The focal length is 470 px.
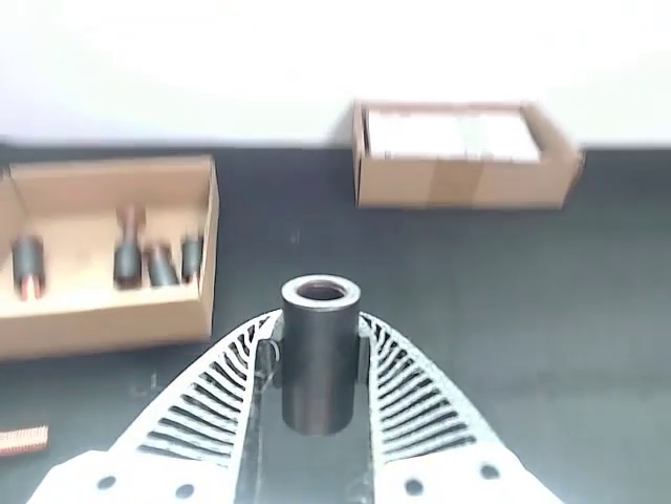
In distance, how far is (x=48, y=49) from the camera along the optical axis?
0.430m

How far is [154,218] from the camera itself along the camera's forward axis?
39.0 centimetres

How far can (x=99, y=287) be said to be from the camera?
0.338m

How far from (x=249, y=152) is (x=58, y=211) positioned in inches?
7.37

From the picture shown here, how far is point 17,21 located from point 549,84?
495 millimetres

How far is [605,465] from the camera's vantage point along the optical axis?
9.91 inches

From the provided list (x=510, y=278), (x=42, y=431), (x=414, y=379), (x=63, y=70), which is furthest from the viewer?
(x=63, y=70)

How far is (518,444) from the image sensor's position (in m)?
0.260

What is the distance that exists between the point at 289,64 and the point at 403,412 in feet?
1.369

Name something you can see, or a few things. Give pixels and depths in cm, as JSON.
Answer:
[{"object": "dark sleeve", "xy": [317, 354], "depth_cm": 11.7}]

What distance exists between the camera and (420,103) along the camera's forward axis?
1.588ft

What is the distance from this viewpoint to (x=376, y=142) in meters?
0.435

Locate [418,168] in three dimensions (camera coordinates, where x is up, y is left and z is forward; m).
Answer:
(0.064, -0.074, 0.401)

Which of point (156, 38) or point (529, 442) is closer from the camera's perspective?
point (529, 442)

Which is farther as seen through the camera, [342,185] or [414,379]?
[342,185]

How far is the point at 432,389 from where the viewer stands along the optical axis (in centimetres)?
9.8

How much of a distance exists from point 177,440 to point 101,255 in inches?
12.36

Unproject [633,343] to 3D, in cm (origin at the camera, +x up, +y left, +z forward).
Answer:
(-6.5, -19.9, 31.5)
